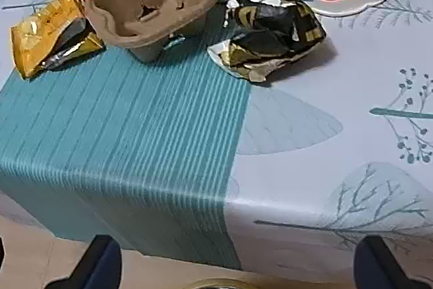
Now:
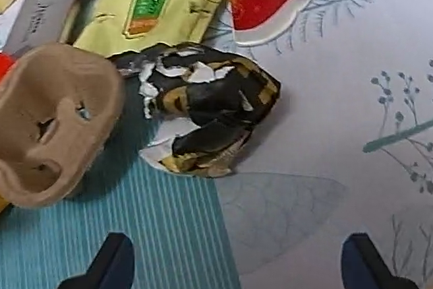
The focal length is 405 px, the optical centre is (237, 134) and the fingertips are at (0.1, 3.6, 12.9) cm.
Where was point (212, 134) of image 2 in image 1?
[261, 39]
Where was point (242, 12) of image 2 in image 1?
out of view
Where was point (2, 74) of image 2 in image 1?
out of view
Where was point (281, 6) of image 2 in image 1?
out of view
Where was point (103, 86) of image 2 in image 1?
out of view
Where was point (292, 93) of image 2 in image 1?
[335, 53]
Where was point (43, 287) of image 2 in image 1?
[90, 113]
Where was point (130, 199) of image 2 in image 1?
[186, 76]
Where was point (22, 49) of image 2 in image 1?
out of view
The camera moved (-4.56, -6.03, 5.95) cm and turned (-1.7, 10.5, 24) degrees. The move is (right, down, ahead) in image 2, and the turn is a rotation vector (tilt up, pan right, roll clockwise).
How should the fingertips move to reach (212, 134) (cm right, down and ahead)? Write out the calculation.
In image 1: (261, 39)
Lens distortion: small
With the camera's turn undone = (261, 39) rotated by (1.7, -10.5, -24) degrees = (144, 39)
Shift in y = 39 − 134 = -95 px
Pixels from centre = 39 − 134 = -95 px
Depth = (focal length × move down − pixels from centre × move ahead) / shift = (405 × (-6.03) − (-95) × 5.95) / (-95) = (-2442.15 − (-565.25)) / (-95) = -1876.9 / (-95) = 19.8 cm
Right of the camera = (x − centre x) × depth / focal length = (212 − 237) × 19.8 / 405 = -1.2 cm
Down from the camera = (y − centre y) × depth / focal length = (134 − 134) × 19.8 / 405 = 0.0 cm
Offset = (right, down, depth) − fingertips = (-1.2, 0.0, 19.8) − (0.1, 3.6, 12.9) = (-1.3, -3.6, 6.9) cm
Between the fingers? no
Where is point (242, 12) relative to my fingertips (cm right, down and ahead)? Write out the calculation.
In image 1: out of view, so can't triangulate
Depth ≈ 24.5 cm
Right of the camera ≈ 0.3 cm
Down from the camera ≈ -7.7 cm
Offset = (right, down, depth) − fingertips = (0.3, -7.7, 24.5) − (0.1, 3.6, 12.9) = (0.2, -11.3, 11.6) cm
Between the fingers? no
